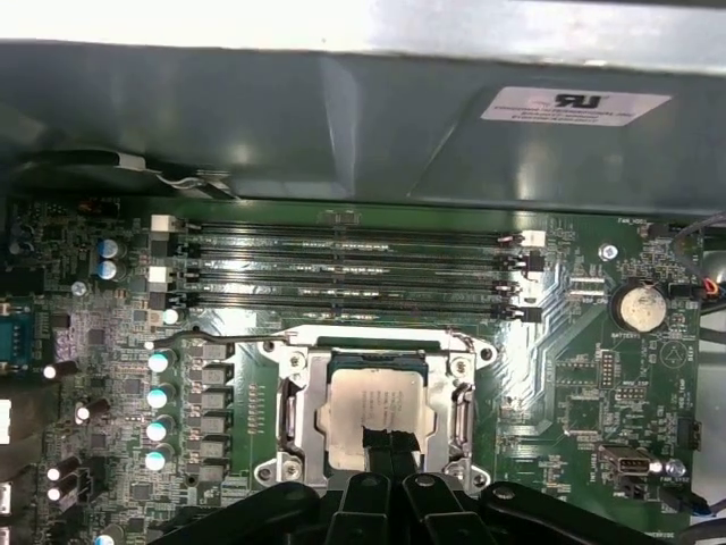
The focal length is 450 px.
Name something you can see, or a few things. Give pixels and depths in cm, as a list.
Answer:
- cpu (369, 397): 19.1 cm
- green motherboard (567, 342): 20.0 cm

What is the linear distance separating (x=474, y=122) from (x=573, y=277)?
129 mm

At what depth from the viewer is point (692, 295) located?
19.7 centimetres

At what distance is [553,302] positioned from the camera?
0.656 feet

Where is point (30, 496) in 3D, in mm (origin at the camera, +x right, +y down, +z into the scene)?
(-144, 94, 193)

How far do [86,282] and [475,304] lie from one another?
171 millimetres

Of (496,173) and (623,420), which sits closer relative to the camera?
(496,173)

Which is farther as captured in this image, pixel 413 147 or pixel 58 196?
pixel 58 196

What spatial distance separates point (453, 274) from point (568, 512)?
11.1 cm

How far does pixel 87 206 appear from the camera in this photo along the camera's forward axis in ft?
0.615

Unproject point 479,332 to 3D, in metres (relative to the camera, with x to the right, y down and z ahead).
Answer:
(0.052, 0.024, 0.199)

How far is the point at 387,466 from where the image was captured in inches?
5.24

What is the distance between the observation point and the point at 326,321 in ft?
0.648

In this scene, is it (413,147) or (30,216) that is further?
(30,216)

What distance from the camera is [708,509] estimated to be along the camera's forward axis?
0.184 m

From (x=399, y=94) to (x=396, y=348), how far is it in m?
0.129

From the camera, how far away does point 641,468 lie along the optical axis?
18.9cm

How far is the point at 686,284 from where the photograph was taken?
19.6 centimetres
